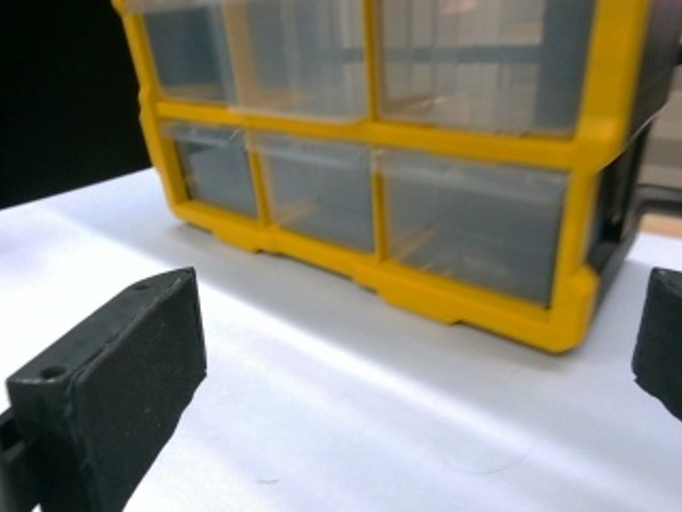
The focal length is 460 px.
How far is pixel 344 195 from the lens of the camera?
0.319 metres

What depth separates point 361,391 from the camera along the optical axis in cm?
24.4

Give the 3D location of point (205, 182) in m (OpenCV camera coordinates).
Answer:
(-0.123, -0.067, 0.434)

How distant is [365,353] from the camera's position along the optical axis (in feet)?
0.886

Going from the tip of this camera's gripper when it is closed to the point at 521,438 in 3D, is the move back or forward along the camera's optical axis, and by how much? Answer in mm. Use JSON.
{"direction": "forward", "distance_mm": 92}

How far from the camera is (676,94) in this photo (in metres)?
1.141

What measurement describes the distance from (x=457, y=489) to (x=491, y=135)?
16.2 cm

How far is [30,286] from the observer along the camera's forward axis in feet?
1.277

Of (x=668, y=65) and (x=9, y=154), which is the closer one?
(x=668, y=65)

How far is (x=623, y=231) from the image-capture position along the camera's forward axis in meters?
0.272

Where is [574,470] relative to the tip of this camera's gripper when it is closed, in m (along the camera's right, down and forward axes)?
(0.080, 0.083, 0.075)

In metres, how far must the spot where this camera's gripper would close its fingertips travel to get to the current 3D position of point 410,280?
0.184

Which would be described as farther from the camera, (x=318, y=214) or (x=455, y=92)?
(x=318, y=214)

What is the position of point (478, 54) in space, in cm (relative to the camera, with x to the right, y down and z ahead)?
(6.7, -9.7, 21.8)

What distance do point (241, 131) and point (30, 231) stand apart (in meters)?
0.298

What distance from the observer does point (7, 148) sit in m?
1.218

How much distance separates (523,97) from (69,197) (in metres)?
0.574

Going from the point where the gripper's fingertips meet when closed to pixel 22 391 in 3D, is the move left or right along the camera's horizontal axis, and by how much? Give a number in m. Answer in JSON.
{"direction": "left", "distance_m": 0.057}

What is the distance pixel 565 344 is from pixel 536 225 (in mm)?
65

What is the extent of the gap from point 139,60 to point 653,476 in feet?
1.510

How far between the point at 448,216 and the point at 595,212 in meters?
0.080

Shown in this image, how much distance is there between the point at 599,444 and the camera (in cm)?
19.5

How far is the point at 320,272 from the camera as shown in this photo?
363 mm

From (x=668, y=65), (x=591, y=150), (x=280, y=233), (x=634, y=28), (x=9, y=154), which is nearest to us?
(x=634, y=28)

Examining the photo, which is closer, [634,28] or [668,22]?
[634,28]

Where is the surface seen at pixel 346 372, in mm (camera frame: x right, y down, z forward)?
(3, 65, 258)

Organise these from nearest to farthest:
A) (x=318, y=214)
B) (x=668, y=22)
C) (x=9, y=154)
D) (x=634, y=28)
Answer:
(x=634, y=28), (x=668, y=22), (x=318, y=214), (x=9, y=154)
